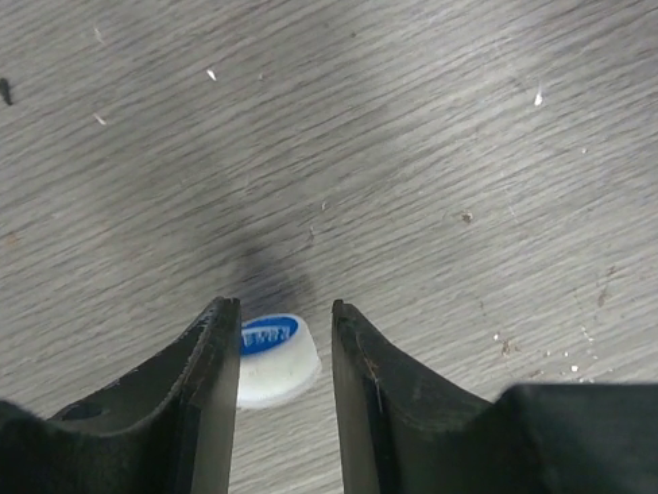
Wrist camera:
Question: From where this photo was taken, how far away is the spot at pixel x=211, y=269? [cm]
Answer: approx. 16.6 centimeters

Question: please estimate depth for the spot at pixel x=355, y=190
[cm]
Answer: approx. 16.2 centimeters

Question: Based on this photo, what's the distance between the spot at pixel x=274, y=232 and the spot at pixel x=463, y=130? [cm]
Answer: approx. 6.4 centimeters

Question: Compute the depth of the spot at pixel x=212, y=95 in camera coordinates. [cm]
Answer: approx. 14.9 centimeters

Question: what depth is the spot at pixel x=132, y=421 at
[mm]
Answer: approx. 66 millimeters

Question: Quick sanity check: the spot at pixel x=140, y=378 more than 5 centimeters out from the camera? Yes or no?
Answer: yes

